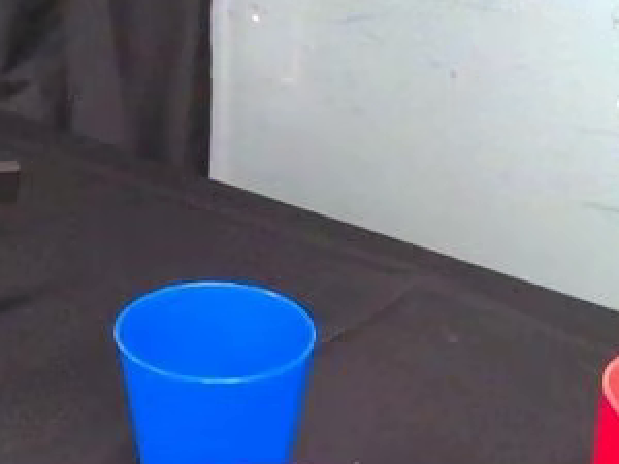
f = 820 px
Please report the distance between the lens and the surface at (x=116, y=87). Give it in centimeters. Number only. 92.2
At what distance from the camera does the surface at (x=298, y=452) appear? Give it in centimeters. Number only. 32.7
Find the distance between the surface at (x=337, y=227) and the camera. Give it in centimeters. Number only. 55.6
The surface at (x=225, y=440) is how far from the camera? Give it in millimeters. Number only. 238
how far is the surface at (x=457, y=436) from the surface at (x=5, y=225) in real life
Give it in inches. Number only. 13.1
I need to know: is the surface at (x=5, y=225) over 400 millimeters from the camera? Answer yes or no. Yes
